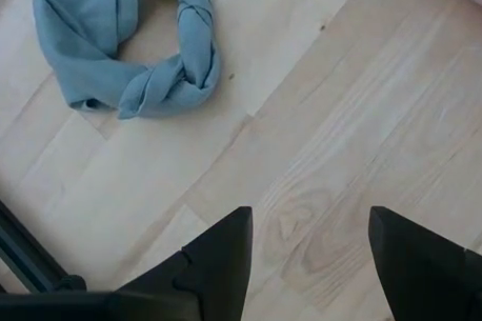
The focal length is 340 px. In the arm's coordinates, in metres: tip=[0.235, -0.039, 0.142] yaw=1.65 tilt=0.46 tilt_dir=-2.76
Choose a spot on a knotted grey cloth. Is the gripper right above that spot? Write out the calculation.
Knotted grey cloth: pixel (86, 11)
Spot straight below the gripper: (326, 207)
Gap right in the image ≈ -0.198 m
Gap up in the image ≈ 0.164 m
Image right, in the arm's axes = (cos(yaw), sin(yaw)) = (cos(1.65), sin(1.65)) = (-0.079, 0.997)
Image up, in the arm's axes = (-sin(yaw), cos(yaw)) = (-0.997, -0.079)
Move = gap right × image right + gap up × image up = -0.198 × (-0.079, 0.997) + 0.164 × (-0.997, -0.079) = (-0.148, -0.210) m
New position = tip + move = (0.235, -0.039) + (-0.148, -0.210) = (0.087, -0.249) m
Length of the move = √((-0.148)² + (-0.210)²) = 0.257 m
Lined up (within 0.02 m)? 0.257 ≥ 0.02, so no
